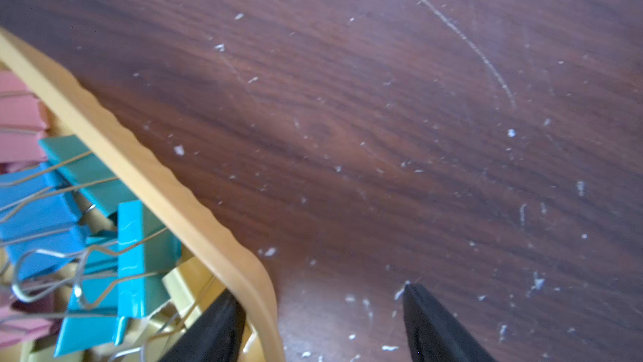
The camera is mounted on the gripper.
What move in the gripper's own frame would carry the fingertips to the clips located at [38, 205]? Measure in cm.
Left 13.8 cm / up 1.5 cm / forward 3.6 cm
